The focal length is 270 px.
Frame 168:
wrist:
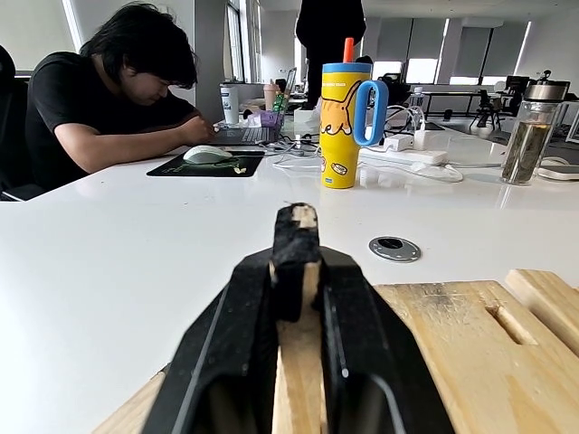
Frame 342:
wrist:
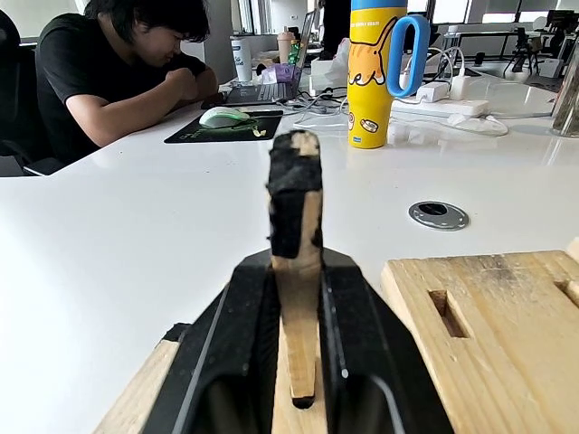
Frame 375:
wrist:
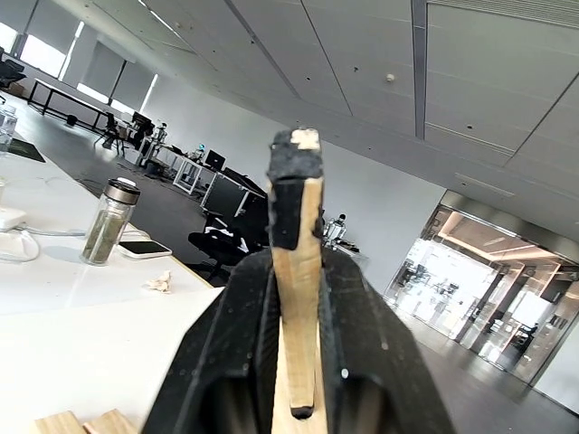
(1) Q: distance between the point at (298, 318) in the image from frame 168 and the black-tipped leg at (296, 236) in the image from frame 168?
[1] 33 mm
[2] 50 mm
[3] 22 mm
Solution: [3] 22 mm
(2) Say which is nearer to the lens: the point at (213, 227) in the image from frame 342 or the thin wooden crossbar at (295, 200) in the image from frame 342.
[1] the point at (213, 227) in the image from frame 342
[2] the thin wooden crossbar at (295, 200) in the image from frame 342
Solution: [2] the thin wooden crossbar at (295, 200) in the image from frame 342
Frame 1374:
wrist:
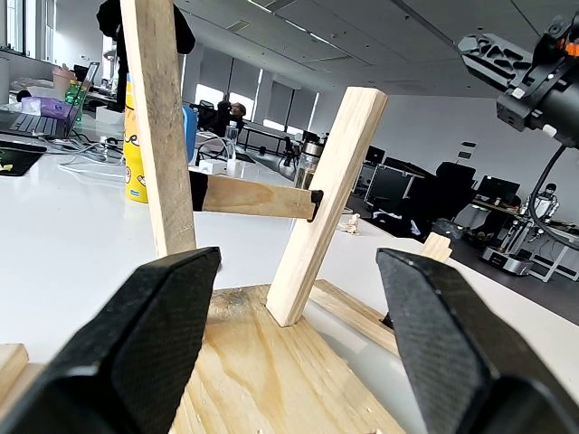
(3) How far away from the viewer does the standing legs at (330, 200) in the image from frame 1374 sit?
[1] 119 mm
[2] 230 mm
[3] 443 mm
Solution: [2] 230 mm
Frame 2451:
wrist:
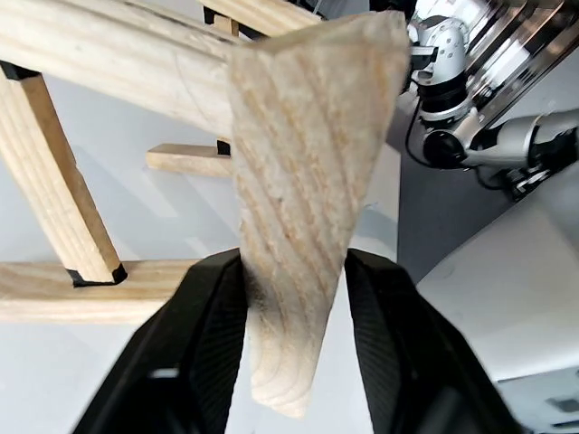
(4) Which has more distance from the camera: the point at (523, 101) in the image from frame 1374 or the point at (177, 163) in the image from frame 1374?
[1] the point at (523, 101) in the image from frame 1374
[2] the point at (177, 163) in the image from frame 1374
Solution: [1] the point at (523, 101) in the image from frame 1374
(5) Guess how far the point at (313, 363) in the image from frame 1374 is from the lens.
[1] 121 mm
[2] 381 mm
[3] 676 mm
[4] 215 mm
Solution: [4] 215 mm
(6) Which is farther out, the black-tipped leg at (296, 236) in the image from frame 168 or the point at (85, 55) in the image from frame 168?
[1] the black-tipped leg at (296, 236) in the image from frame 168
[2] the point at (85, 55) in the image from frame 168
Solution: [2] the point at (85, 55) in the image from frame 168
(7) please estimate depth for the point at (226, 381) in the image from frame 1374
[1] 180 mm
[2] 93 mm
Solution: [1] 180 mm
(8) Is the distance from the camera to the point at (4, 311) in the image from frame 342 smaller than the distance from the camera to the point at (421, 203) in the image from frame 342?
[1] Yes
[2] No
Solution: [1] Yes
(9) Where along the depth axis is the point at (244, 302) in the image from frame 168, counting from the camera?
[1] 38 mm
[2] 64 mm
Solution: [2] 64 mm
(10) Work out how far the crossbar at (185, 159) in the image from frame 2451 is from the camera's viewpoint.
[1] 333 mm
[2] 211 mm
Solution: [1] 333 mm
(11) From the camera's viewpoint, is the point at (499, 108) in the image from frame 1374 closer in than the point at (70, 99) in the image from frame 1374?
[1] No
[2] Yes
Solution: [2] Yes
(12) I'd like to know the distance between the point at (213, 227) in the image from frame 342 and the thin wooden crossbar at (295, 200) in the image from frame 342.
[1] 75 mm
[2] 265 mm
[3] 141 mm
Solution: [2] 265 mm
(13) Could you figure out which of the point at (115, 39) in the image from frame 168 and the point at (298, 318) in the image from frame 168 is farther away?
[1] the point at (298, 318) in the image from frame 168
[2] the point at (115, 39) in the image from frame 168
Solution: [2] the point at (115, 39) in the image from frame 168
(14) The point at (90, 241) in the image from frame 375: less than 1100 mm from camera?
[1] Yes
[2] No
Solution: [1] Yes
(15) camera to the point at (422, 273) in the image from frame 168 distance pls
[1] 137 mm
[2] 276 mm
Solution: [2] 276 mm
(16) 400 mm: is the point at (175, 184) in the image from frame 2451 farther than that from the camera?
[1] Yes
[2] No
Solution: [2] No
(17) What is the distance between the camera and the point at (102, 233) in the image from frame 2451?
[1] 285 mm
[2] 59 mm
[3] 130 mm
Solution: [3] 130 mm
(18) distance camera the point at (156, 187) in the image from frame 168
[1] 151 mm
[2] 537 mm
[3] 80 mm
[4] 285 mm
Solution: [2] 537 mm
